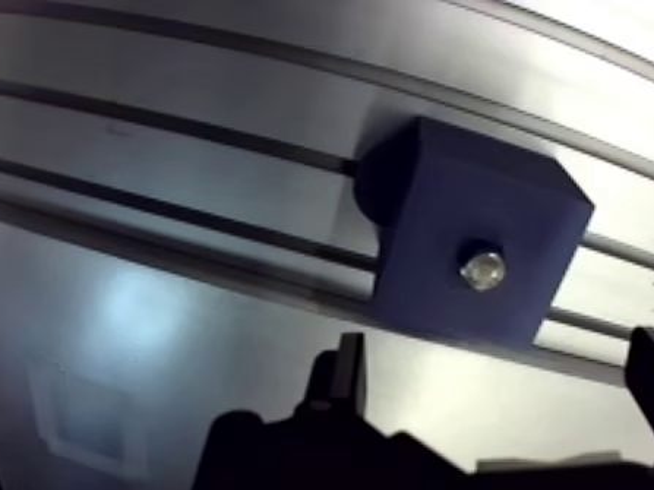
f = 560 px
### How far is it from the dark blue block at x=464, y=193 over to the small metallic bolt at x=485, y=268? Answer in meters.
0.031

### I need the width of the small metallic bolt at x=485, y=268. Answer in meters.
0.017

